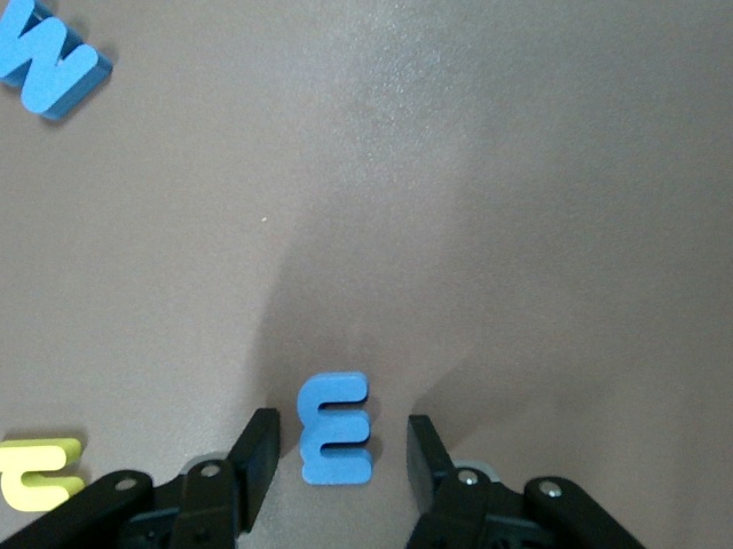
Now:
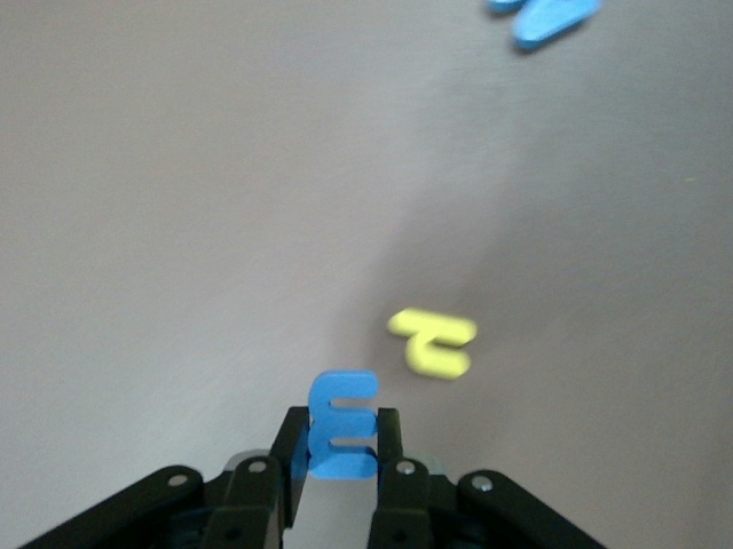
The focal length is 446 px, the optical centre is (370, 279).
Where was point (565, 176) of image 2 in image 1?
[132, 248]
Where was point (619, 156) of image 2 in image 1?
[182, 211]
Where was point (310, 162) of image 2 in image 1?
out of view
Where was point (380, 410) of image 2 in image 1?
on the gripper
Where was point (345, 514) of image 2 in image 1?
out of view
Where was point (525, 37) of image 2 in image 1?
[32, 109]
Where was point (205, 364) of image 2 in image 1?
out of view
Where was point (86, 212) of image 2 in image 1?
out of view
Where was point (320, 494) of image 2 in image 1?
out of view
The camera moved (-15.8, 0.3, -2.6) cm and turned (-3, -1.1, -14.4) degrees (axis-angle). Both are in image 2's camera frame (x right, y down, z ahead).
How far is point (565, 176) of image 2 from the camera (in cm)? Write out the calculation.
Match in image 1: (132, 248)
Lens distortion: small
With the camera's turn undone = (132, 248) rotated by (3, 1.1, 14.4) degrees = (159, 168)
Disparity in x = 159 - 565 = -406 px
Pixels from centre = 159 - 370 = -211 px
Depth = (focal length * move right - pixels from centre * move ahead) / disparity = (446 * (-15.8) - (-211) * (-2.6)) / (-406) = (-7046.8 - 548.6) / (-406) = -7595.4 / (-406) = 18.7 cm
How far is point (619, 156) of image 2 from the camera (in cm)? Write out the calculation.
Match in image 1: (182, 211)
Lens distortion: small
With the camera's turn undone = (182, 211) rotated by (3, 1.1, 14.4) degrees = (215, 144)
Disparity in x = 215 - 619 = -404 px
Pixels from centre = 215 - 370 = -155 px
Depth = (focal length * move right - pixels from centre * move ahead) / disparity = (446 * (-15.8) - (-155) * (-2.6)) / (-404) = (-7046.8 - 403) / (-404) = -7449.8 / (-404) = 18.4 cm
